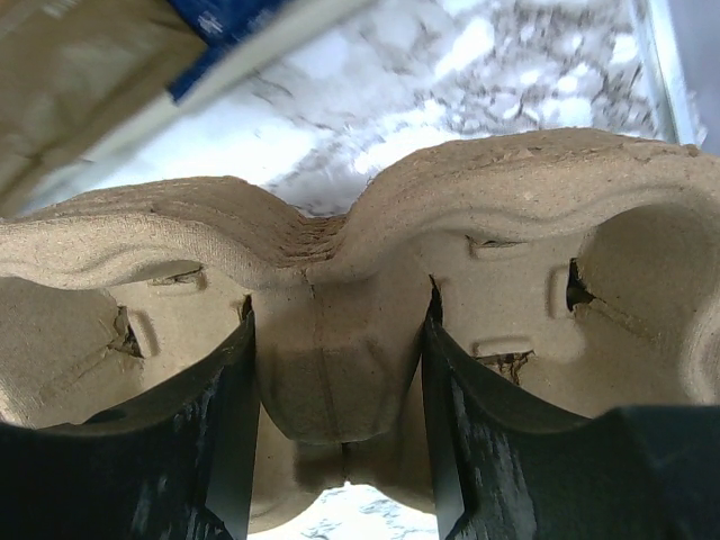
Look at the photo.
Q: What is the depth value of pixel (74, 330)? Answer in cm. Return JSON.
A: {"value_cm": 14.3}
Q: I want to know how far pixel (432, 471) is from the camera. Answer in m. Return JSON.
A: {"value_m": 0.129}
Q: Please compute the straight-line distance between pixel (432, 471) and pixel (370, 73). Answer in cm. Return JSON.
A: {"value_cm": 21.2}
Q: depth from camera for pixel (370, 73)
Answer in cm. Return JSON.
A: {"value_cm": 25.1}
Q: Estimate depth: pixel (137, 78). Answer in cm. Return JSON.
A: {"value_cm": 20.4}
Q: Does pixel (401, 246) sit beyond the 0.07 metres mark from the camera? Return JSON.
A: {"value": true}
